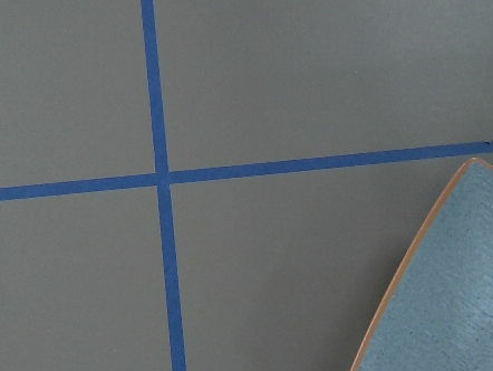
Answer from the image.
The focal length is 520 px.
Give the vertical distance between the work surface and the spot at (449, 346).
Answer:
4.6 cm.
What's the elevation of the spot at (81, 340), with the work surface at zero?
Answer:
0.0 cm.
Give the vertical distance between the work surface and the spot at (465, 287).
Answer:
4.9 cm.
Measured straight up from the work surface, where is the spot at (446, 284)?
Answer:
5.1 cm.
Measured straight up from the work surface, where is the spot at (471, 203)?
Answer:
5.7 cm.
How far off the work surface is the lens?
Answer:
39.6 cm.
